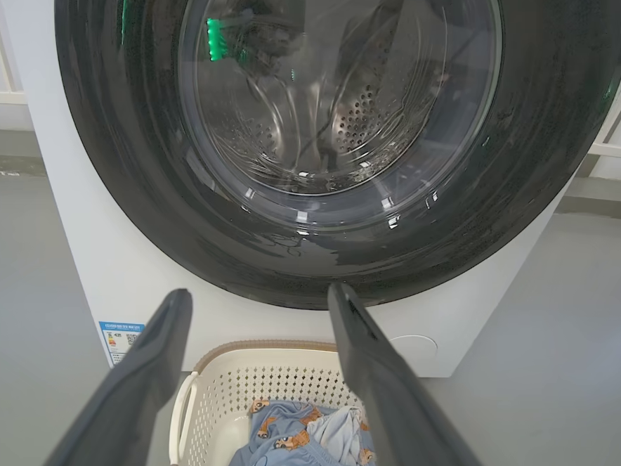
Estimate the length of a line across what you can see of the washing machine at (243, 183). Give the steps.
Actual size ≈ 50.1 cm
Edges: (50, 183), (567, 183)
Size in pixels = 567 − 50 = 517 px
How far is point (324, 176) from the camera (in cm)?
40.5
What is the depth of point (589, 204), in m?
1.197
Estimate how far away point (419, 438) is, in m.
0.065
